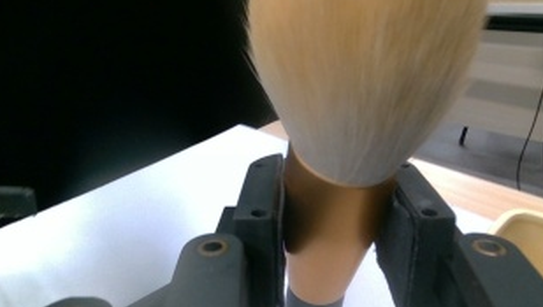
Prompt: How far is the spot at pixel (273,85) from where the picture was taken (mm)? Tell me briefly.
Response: I'd say 70 mm.

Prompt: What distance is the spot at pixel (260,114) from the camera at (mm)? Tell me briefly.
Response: Approximately 1751 mm.

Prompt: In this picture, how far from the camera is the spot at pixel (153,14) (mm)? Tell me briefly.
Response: It's 1334 mm away.

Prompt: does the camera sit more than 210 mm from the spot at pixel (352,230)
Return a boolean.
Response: False

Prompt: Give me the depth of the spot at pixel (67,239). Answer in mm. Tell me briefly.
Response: The spot at pixel (67,239) sits about 453 mm away.

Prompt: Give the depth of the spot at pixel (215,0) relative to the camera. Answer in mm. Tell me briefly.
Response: The camera is 1470 mm from the spot at pixel (215,0).

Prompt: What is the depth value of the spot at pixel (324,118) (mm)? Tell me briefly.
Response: The spot at pixel (324,118) sits about 68 mm away.

